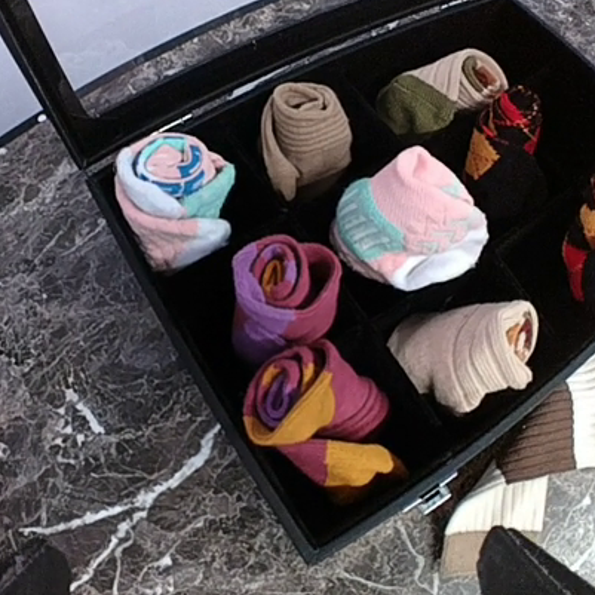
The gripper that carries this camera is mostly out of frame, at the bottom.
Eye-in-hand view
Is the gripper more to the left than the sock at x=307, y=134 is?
yes

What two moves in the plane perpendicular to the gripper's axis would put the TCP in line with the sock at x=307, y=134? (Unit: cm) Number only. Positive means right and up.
(2.2, 6.0)

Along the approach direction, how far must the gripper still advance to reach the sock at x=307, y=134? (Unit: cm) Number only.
23.2

